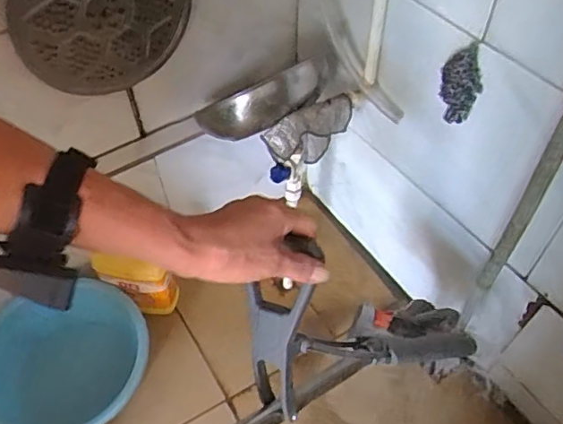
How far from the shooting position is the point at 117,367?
101.3cm

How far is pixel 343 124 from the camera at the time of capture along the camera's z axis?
0.97 m

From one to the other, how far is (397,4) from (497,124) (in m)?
0.22

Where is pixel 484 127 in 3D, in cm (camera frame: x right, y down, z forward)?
(29.0, -12.0, 80.4)

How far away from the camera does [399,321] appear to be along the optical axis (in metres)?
0.76

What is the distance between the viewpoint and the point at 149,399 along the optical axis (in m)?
1.06

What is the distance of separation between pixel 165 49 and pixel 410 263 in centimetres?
62.3

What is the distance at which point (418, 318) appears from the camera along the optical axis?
786mm

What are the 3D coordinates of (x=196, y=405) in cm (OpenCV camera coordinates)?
(-16.7, 38.1, 104.0)

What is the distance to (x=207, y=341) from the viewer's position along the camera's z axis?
1093mm

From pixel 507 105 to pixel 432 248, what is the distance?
353mm

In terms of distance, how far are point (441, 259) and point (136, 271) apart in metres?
0.57

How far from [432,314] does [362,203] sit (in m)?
0.38

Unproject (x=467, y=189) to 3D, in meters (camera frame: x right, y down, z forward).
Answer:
(0.294, -0.034, 0.881)

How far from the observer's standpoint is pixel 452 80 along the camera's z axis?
75.2 centimetres

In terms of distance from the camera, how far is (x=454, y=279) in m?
1.02

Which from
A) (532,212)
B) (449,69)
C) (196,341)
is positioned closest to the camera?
(532,212)

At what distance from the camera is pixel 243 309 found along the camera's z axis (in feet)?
3.56

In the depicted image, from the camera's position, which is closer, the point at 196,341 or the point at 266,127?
the point at 266,127

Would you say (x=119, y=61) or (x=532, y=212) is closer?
(x=532, y=212)

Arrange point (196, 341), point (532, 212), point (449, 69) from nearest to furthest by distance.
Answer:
point (532, 212), point (449, 69), point (196, 341)

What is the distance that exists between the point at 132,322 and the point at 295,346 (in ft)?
2.05

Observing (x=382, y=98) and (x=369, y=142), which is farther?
(x=369, y=142)
